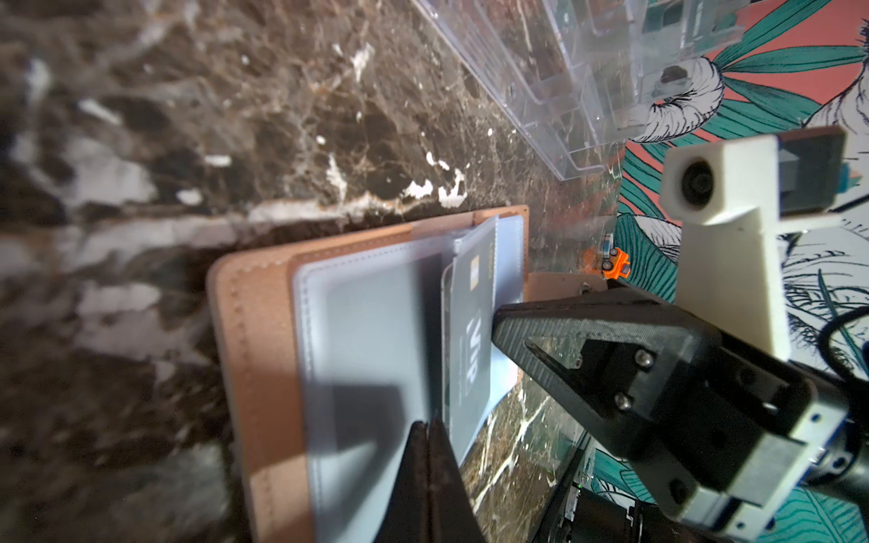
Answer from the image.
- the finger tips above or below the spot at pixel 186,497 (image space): Above.
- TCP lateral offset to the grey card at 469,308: 1.6 cm right.
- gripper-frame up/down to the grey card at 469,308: 2.1 cm up.
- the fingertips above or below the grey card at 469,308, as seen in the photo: Below.
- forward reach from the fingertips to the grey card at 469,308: 3.4 cm.
